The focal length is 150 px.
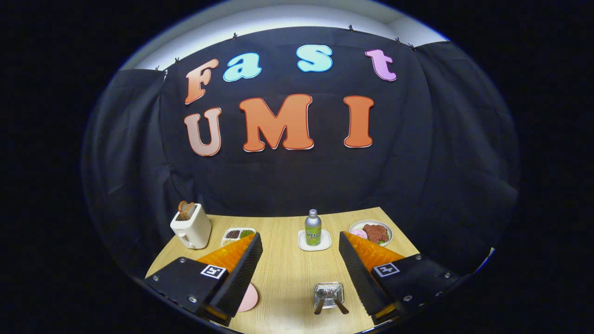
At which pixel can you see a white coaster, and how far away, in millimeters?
(325, 244), 542 millimeters

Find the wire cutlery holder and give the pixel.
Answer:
(328,294)

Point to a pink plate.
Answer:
(248, 298)

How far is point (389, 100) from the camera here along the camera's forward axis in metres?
0.592

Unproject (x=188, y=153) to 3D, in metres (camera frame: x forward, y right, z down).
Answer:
(0.766, -0.709, -0.143)

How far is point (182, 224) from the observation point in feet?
1.440

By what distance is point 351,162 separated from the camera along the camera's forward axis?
736mm

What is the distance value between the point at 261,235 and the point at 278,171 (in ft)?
1.225

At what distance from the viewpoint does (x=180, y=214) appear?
1.603 feet

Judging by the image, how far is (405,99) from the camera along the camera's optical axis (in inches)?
22.60

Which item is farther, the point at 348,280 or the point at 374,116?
the point at 374,116

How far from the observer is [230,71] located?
556 mm

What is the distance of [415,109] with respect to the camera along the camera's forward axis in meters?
0.582

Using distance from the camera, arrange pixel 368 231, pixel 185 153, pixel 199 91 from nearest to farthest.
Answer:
pixel 368 231
pixel 199 91
pixel 185 153

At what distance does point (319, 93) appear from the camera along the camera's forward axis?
0.609 m

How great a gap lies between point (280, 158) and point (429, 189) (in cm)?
92.3

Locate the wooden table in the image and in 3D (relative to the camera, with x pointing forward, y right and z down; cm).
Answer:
[287,273], at (41.0, -4.3, 39.4)

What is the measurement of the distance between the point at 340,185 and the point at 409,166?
438 mm

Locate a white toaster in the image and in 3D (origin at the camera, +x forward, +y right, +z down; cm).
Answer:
(190, 226), at (45.0, -43.3, 24.1)

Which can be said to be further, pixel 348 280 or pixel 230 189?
pixel 230 189

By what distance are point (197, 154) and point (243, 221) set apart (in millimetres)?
536

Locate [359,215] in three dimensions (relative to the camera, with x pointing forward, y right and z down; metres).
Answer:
(0.718, 0.303, 0.249)
